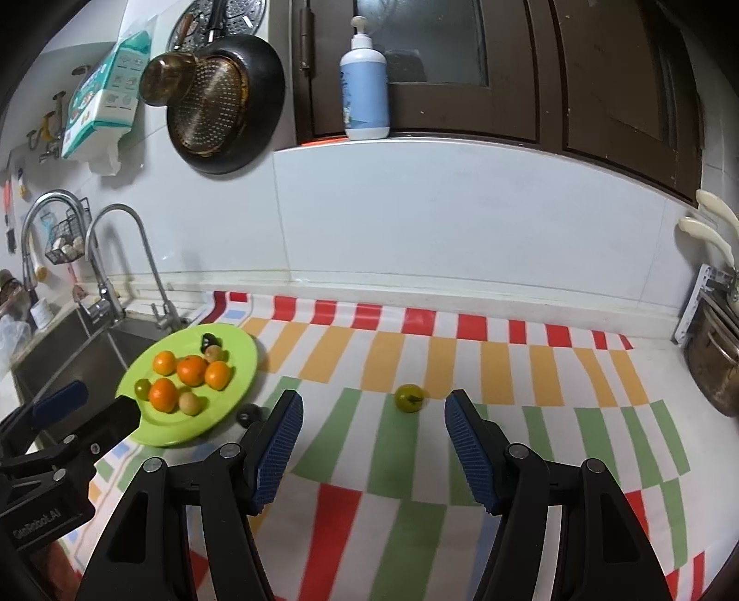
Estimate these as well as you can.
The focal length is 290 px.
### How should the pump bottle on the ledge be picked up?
Grip it around the body and keep it upright, without pressing the pump.

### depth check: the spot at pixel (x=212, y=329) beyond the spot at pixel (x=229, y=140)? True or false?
true

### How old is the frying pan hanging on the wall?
Can't tell from the photo.

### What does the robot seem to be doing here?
Possibly gathering fruit onto a plate.

